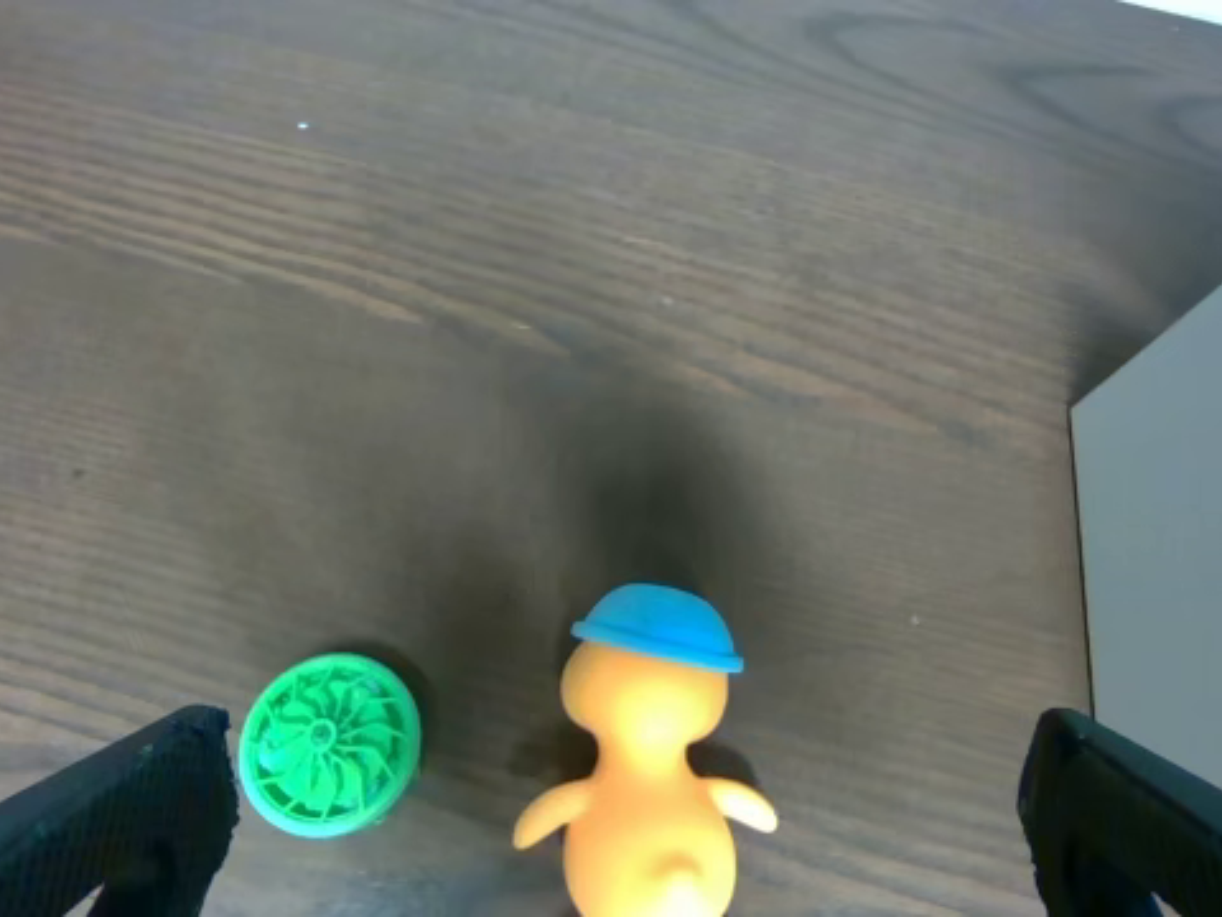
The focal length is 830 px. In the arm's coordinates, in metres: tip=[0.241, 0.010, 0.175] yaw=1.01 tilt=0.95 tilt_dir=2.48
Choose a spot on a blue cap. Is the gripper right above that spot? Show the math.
Blue cap: at (660, 625)
Spot straight below the gripper: (534, 837)
Error right in the picture ≈ 0.033 m
Error up in the picture ≈ 0.058 m
Picture right, in the arm's axes = (cos(yaw), sin(yaw)) = (cos(1.01), sin(1.01)) = (0.532, 0.847)
Picture up, in the arm's axes = (-sin(yaw), cos(yaw)) = (-0.847, 0.532)
Move = error right × picture right + error up × picture up = 0.033 × (0.532, 0.847) + 0.058 × (-0.847, 0.532) = (-0.032, 0.059) m
New position = tip + move = (0.241, 0.010) + (-0.032, 0.059) = (0.209, 0.069) m
Distance to move = √((-0.032)² + 0.059²) = 0.067 m
Lined up (within 0.02 m)? 0.067 ≥ 0.02, so no
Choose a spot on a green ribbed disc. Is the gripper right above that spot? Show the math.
Green ribbed disc: at (329, 747)
Spot straight below the gripper: (534, 837)
Error right in the picture ≈ -0.061 m
Error up in the picture ≈ 0.023 m
Picture right, in the arm's axes = (cos(yaw), sin(yaw)) = (cos(1.01), sin(1.01)) = (0.532, 0.847)
Picture up, in the arm's axes = (-sin(yaw), cos(yaw)) = (-0.847, 0.532)
Move = error right × picture right + error up × picture up = -0.061 × (0.532, 0.847) + 0.023 × (-0.847, 0.532) = (-0.052, -0.039) m
New position = tip + move = (0.241, 0.010) + (-0.052, -0.039) = (0.189, -0.029) m
Distance to move = √((-0.052)² + (-0.039)²) = 0.065 m
Lined up (within 0.02 m)? 0.065 ≥ 0.02, so no
